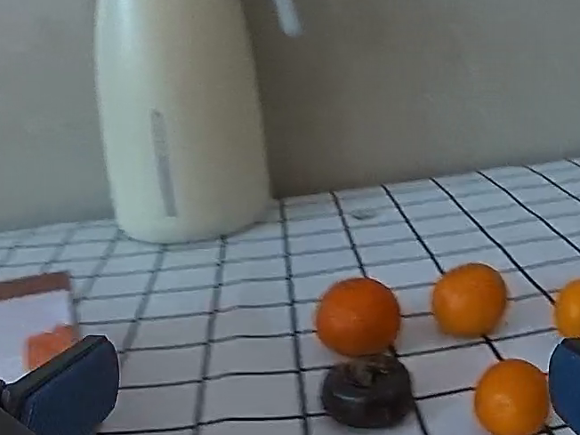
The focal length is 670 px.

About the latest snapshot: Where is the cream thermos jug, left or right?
Left.
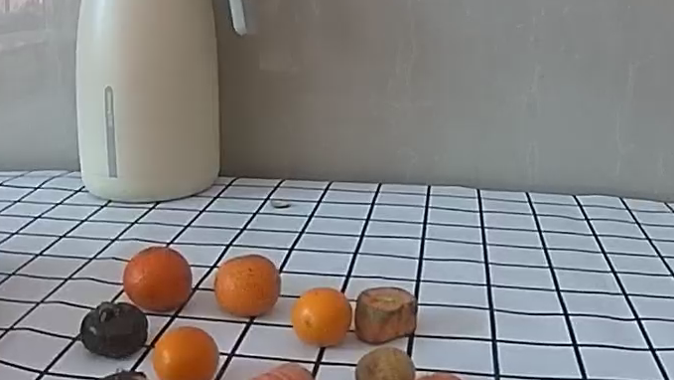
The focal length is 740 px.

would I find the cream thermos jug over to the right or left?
Left.
